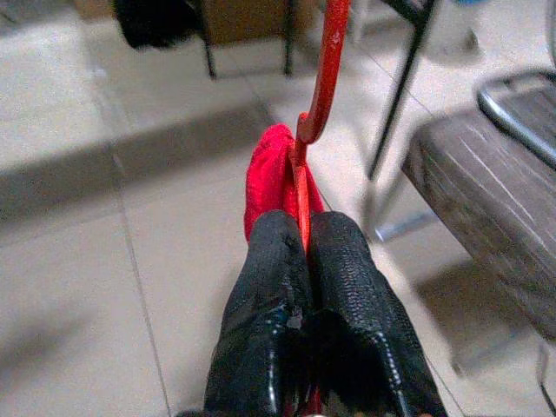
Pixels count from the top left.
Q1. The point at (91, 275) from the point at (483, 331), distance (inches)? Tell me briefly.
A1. distance from the point at (91, 275) to the point at (483, 331) is roughly 37.4 inches

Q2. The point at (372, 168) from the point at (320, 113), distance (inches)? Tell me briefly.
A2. distance from the point at (372, 168) to the point at (320, 113) is roughly 38.7 inches

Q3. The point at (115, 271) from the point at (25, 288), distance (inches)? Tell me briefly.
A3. distance from the point at (115, 271) to the point at (25, 288) is roughly 8.5 inches

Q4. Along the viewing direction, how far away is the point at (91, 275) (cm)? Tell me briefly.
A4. From the viewpoint of this photo, the point at (91, 275) is 87.8 centimetres away.

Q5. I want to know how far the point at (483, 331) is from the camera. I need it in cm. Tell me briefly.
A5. The distance between the lens and the point at (483, 331) is 79.8 centimetres.

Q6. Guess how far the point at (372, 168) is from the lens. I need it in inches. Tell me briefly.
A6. Looking through the camera, the point at (372, 168) is about 40.1 inches away.

